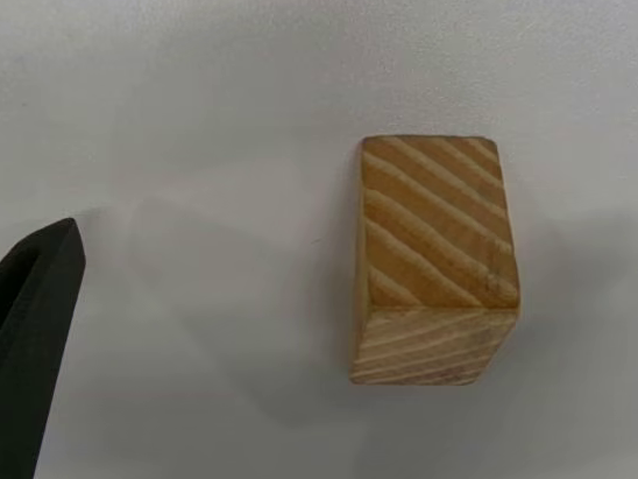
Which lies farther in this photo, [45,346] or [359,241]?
[359,241]

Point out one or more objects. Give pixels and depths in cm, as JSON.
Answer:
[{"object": "wedge", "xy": [434, 260], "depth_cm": 12.1}]

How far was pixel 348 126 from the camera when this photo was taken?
136 millimetres

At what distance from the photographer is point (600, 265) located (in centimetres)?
14.4

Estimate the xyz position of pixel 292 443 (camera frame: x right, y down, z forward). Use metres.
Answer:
(-0.005, 0.041, 0.149)

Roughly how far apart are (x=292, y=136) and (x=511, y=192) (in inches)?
1.65

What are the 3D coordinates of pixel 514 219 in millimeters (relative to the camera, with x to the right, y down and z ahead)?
(37, -4, 141)

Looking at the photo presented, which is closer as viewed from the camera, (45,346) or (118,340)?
(45,346)

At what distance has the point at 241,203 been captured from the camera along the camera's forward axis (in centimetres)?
13.8

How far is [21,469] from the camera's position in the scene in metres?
0.092

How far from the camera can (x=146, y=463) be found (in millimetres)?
149

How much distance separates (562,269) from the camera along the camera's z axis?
14.4 cm

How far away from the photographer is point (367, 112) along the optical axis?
0.136 metres

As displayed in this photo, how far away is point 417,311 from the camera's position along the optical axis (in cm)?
11.8

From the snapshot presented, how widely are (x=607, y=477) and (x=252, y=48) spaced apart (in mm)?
112

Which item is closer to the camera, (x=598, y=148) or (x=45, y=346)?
(x=45, y=346)

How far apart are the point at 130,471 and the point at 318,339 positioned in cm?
4.7

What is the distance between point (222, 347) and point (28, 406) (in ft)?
0.172
